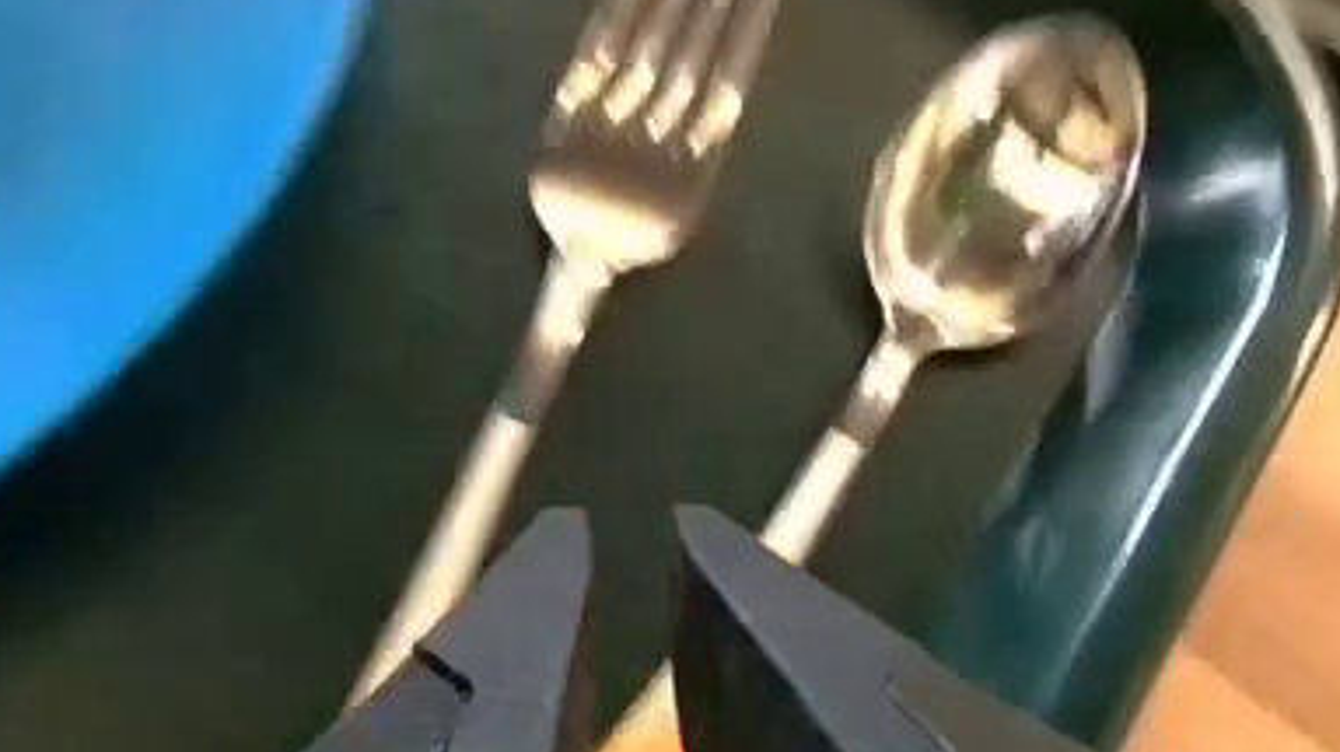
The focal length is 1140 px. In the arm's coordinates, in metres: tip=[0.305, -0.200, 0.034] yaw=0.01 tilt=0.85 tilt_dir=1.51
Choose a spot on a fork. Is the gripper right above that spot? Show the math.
Fork: pixel (614, 145)
Spot straight below the gripper: (588, 655)
Gap right in the picture ≈ 0.005 m
Gap up in the picture ≈ 0.079 m
Picture right, in the arm's axes = (cos(yaw), sin(yaw)) = (cos(0.01), sin(0.01)) = (1.000, 0.010)
Picture up, in the arm's axes = (-sin(yaw), cos(yaw)) = (-0.010, 1.000)
Move = gap right · picture right + gap up · picture up = 0.005 · (1.000, 0.010) + 0.079 · (-0.010, 1.000) = (0.004, 0.079) m
New position = tip + move = (0.305, -0.200) + (0.004, 0.079) = (0.309, -0.121) m
Distance to move = √(0.004² + 0.079²) = 0.079 m
Lined up (within 0.02 m)? 0.079 ≥ 0.02, so no
